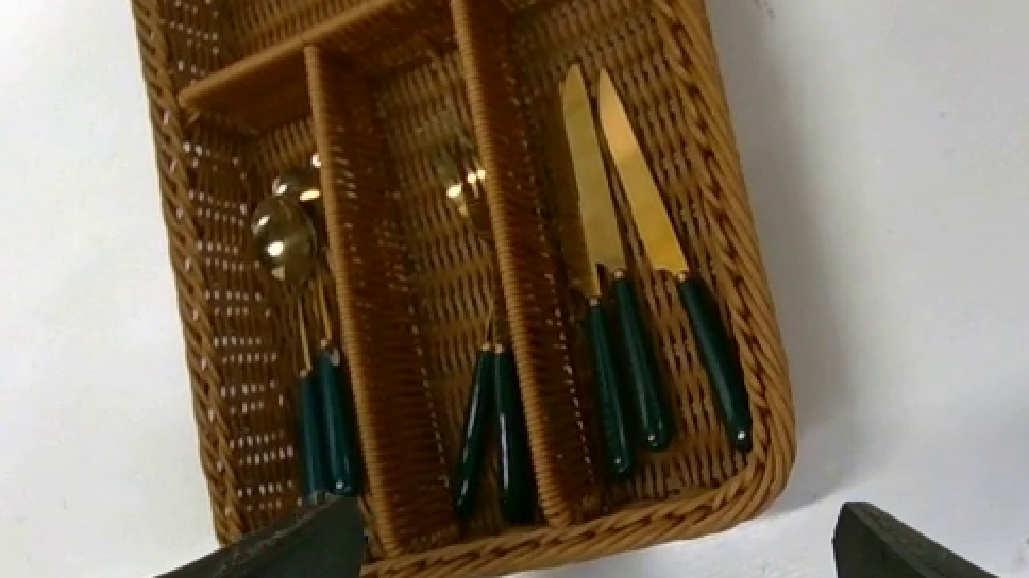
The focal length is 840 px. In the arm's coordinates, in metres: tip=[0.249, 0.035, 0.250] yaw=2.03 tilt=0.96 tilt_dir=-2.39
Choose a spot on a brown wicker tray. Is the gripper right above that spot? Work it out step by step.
Brown wicker tray: pixel (341, 32)
Going straight down, the gripper lands at: (828, 474)
Error right in the picture ≈ -0.217 m
Error up in the picture ≈ 0.211 m
Picture right, in the arm's axes = (cos(yaw), sin(yaw)) = (cos(2.03), sin(2.03)) = (-0.443, 0.896)
Picture up, in the arm's axes = (-sin(yaw), cos(yaw)) = (-0.896, -0.443)
Move = error right × picture right + error up × picture up = -0.217 × (-0.443, 0.896) + 0.211 × (-0.896, -0.443) = (-0.093, -0.288) m
Target = tip + move = (0.249, 0.035) + (-0.093, -0.288) = (0.156, -0.253) m
Length of the move = √((-0.093)² + (-0.288)²) = 0.303 m
Lined up (within 0.02 m)? 0.303 ≥ 0.02, so no
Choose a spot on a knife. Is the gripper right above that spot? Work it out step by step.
Knife: pixel (643, 196)
Going straight down, the gripper lands at: (828, 474)
Error right in the picture ≈ -0.081 m
Error up in the picture ≈ 0.128 m
Picture right, in the arm's axes = (cos(yaw), sin(yaw)) = (cos(2.03), sin(2.03)) = (-0.443, 0.896)
Picture up, in the arm's axes = (-sin(yaw), cos(yaw)) = (-0.896, -0.443)
Move = error right × picture right + error up × picture up = -0.081 × (-0.443, 0.896) + 0.128 × (-0.896, -0.443) = (-0.079, -0.129) m
Target = tip + move = (0.249, 0.035) + (-0.079, -0.129) = (0.170, -0.094) m
Length of the move = √((-0.079)² + (-0.129)²) = 0.151 m
Lined up (within 0.02 m)? 0.151 ≥ 0.02, so no
